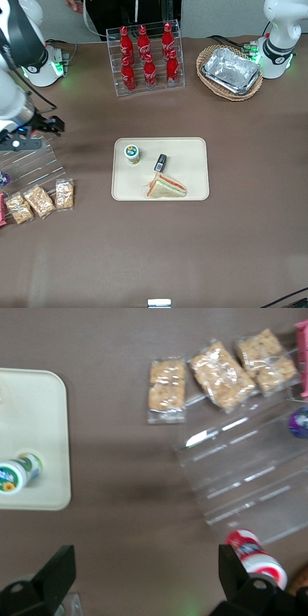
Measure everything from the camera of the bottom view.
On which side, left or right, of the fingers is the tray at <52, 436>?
left
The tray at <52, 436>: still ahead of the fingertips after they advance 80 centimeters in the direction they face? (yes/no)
No.
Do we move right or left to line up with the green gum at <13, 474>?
left
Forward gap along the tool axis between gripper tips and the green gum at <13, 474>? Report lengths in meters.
0.243
